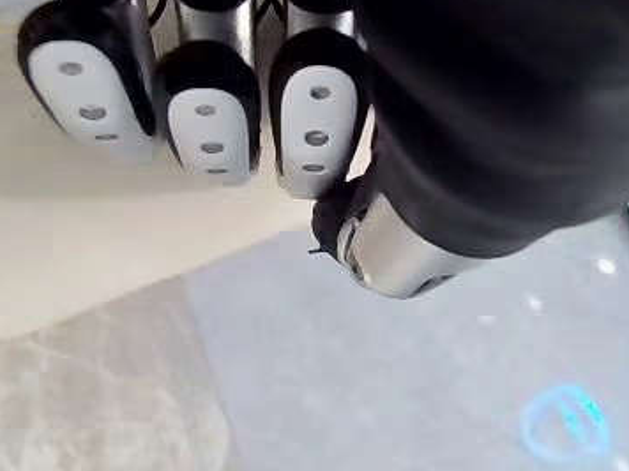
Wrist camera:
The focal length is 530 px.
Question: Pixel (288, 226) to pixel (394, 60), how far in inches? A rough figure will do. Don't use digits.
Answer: Four inches

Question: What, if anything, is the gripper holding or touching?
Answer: It is unclear from this view.

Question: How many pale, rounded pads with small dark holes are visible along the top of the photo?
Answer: Three.

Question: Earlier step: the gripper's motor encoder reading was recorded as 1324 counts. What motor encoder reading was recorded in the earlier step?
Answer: 1324 counts.

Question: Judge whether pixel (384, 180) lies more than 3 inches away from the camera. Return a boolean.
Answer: True

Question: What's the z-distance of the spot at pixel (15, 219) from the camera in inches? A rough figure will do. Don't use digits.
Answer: Six inches

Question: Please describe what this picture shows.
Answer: A close view from a robot's wrist or hand shows black and silver mechanical parts with pale, rounded pads above a light surface, with a glowing cyan ring shape at the lower right.

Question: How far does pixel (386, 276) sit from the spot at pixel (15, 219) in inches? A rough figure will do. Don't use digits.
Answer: Four inches

